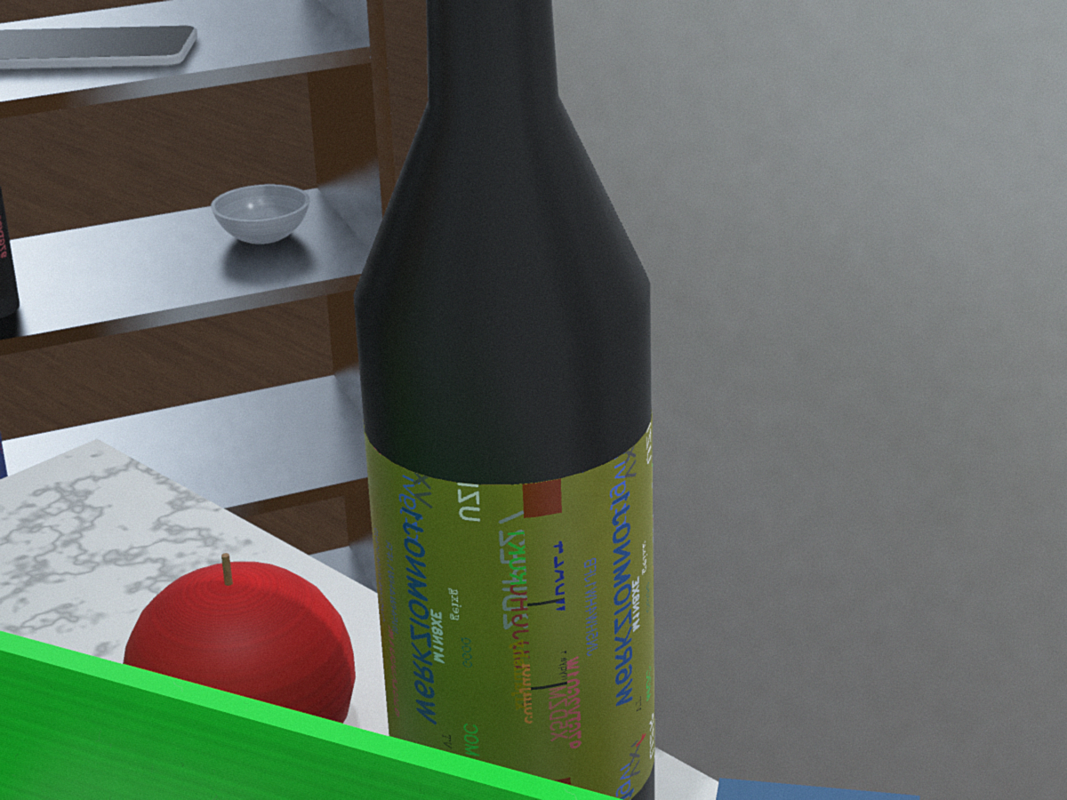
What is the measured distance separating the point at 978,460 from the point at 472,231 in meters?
0.395

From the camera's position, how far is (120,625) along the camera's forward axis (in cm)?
73.0

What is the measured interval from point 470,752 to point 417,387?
108 millimetres

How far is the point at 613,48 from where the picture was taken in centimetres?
89.4

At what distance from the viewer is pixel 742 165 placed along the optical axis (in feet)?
2.833

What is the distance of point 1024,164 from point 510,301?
33.6cm

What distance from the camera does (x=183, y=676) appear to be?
609mm

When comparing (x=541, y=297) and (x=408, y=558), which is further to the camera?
(x=408, y=558)

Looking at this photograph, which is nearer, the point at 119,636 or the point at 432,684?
the point at 432,684

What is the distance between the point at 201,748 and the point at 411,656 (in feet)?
0.256

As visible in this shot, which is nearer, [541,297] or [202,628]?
[541,297]

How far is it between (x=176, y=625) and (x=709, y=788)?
172 mm

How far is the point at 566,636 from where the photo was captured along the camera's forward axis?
53.0 cm

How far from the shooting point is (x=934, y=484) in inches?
33.40

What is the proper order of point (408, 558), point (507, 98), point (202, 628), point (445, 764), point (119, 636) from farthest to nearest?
point (119, 636) > point (202, 628) > point (408, 558) > point (507, 98) > point (445, 764)

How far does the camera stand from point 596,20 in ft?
2.937

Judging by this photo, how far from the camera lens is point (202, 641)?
0.611 metres

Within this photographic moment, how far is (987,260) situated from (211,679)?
353 mm

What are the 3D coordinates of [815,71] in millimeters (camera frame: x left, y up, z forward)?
(-113, 131, 817)

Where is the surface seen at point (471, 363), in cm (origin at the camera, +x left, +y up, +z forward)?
(1.5, 0.9, 49.2)

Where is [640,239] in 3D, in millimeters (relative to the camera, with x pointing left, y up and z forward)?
(-48, 72, 923)

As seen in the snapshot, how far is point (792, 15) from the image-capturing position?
815mm

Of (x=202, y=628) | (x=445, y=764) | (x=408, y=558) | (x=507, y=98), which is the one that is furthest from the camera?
(x=202, y=628)
